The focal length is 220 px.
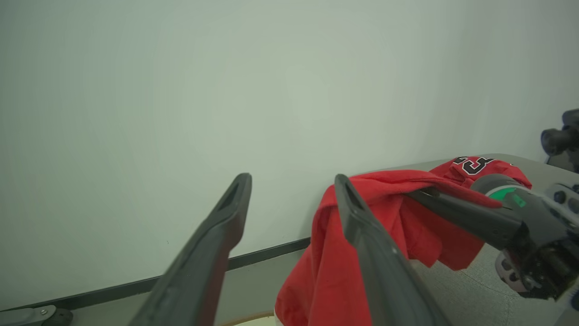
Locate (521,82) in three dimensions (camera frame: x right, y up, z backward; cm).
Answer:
(119.4, 46.5, -106.9)

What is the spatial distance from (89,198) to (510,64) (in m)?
1.688

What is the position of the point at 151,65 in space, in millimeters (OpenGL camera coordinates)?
(-305, 234, -467)

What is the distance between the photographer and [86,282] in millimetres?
582

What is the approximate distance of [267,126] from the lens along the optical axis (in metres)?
0.632

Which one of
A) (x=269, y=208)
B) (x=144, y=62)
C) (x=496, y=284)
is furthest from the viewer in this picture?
(x=269, y=208)

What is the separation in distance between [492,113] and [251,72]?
1.219 meters

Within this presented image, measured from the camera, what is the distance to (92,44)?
0.411 m

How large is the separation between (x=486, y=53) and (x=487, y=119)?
349mm

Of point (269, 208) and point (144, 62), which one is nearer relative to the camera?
point (144, 62)

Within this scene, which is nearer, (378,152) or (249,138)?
(249,138)

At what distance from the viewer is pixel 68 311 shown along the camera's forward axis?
54.4 cm

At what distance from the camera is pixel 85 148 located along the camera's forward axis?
1.562 feet

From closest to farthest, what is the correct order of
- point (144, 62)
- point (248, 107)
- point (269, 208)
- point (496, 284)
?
point (496, 284), point (144, 62), point (248, 107), point (269, 208)

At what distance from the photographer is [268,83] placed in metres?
0.584

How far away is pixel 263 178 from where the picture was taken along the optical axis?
69.4cm

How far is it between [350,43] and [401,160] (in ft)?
1.705

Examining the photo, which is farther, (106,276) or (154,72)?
(106,276)

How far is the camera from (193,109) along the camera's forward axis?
53.7 centimetres

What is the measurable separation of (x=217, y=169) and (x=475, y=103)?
3.755ft

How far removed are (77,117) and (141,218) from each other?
11.15 inches

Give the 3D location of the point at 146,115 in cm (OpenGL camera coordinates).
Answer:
(-33.8, 13.3, -50.3)

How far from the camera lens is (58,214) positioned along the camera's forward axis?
49.8cm
